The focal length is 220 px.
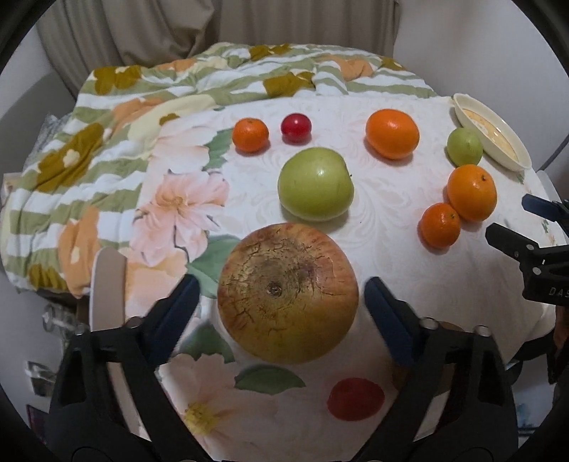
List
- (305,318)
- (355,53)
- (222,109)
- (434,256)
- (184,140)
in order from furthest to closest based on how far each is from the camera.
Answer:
(355,53), (222,109), (184,140), (434,256), (305,318)

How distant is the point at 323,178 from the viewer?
0.444ft

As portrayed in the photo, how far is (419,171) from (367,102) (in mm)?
140

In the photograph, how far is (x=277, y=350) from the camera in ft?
0.260

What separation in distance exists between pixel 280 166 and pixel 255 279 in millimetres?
133

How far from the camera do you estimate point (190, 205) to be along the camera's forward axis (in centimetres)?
17.9

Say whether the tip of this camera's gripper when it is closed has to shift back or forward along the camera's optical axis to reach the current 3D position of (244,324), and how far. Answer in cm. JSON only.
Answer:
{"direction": "back", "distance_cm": 4.6}

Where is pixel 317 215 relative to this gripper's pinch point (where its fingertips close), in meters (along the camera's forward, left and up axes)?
(0.015, -0.023, 0.036)

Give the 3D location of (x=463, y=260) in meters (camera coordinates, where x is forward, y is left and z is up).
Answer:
(0.145, -0.163, -0.039)

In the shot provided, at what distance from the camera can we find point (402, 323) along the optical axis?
2.68 inches

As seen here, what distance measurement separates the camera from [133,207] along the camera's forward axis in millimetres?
408

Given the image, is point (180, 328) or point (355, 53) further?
point (355, 53)

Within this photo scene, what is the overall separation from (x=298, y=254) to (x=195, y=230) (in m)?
0.107

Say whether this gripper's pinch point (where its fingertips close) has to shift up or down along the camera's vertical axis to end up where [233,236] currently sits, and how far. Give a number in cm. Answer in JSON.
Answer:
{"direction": "up", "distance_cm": 2.0}

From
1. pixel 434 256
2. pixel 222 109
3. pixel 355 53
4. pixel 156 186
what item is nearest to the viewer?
pixel 434 256

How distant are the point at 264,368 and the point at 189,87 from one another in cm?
85.4

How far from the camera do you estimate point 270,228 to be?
0.104 metres

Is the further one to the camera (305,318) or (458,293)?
(458,293)

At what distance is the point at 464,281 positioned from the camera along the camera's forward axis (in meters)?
0.135

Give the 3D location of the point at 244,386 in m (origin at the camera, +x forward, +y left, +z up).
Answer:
(0.108, 0.025, -0.108)

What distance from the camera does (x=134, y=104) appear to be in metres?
0.562

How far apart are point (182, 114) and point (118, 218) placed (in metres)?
0.341

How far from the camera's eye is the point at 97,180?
448 mm

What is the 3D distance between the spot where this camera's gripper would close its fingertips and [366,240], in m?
0.073

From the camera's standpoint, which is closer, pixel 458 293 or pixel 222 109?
pixel 458 293

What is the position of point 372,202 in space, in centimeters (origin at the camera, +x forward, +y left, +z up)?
(17.8, -7.7, 1.3)

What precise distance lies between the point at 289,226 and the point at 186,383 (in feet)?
0.420
